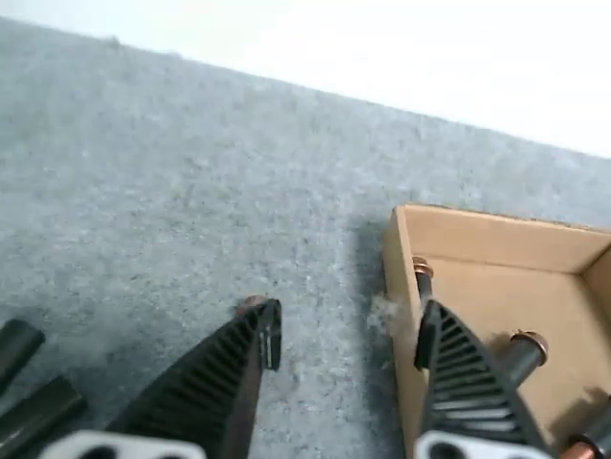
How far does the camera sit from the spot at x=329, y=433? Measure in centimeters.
About 19.4 cm.
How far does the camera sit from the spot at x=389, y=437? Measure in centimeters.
About 19.6 cm.
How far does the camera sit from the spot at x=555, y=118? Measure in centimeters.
About 40.0 cm.
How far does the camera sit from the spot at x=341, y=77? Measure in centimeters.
About 41.1 cm.
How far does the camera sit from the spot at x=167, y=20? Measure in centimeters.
About 40.5 cm.
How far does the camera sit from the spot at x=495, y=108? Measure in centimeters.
About 40.5 cm.
